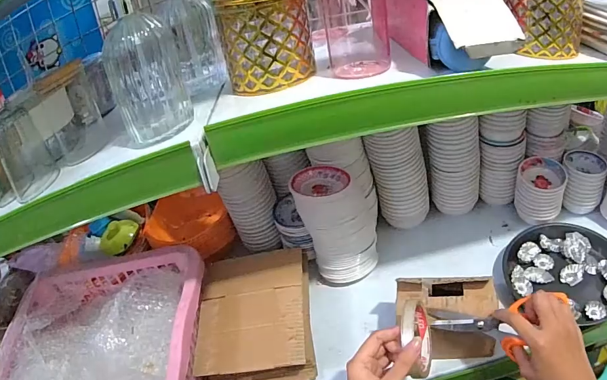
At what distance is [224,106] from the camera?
1.371ft

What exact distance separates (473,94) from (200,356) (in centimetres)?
46.8

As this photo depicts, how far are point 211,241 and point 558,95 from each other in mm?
577

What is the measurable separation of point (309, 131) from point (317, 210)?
9.02 inches

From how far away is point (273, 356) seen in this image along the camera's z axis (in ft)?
1.577

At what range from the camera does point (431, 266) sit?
625mm

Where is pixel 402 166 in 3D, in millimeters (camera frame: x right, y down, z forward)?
(158, -38, 634)

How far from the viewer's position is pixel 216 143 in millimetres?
377

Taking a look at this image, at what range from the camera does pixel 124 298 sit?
1.669ft

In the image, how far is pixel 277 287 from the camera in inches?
22.77

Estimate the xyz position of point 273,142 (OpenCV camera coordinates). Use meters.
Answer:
(-0.030, -0.045, 0.388)

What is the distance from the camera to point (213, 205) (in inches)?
31.93

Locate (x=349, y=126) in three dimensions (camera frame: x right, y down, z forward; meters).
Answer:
(0.042, -0.060, 0.378)

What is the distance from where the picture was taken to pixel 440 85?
14.33 inches

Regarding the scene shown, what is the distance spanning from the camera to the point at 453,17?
326 mm
